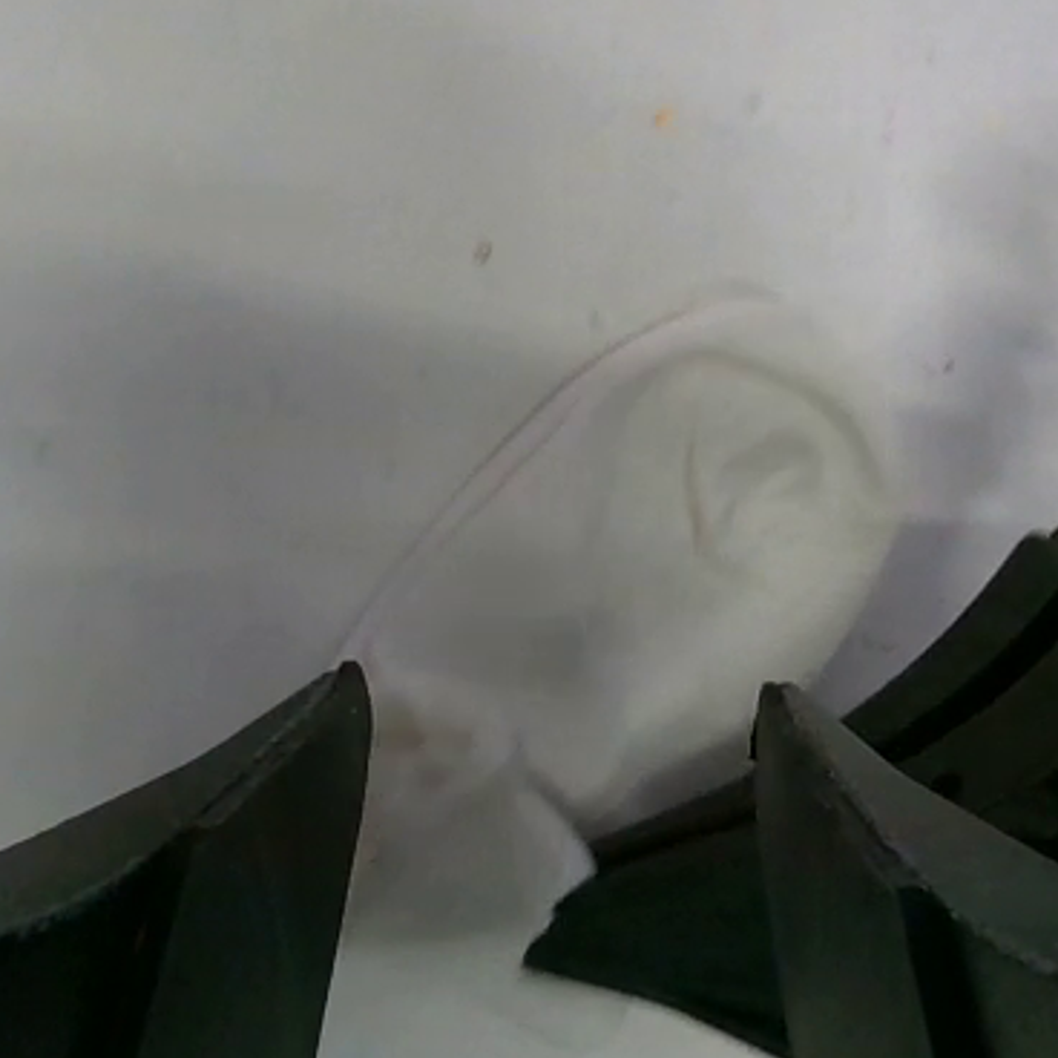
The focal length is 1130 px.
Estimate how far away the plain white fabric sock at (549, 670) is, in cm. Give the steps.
Actual size ≈ 14.6 cm
Edges: (362, 865), (855, 354)
Apparent size = √((855 - 362)² + (865 - 354)²) = 710 px
Distance = focal length × actual size / apparent size = 1130 × 14.6 / 710 = 23.2 cm
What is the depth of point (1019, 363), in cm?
27.5
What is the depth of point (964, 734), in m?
0.19
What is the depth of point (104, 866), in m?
0.08
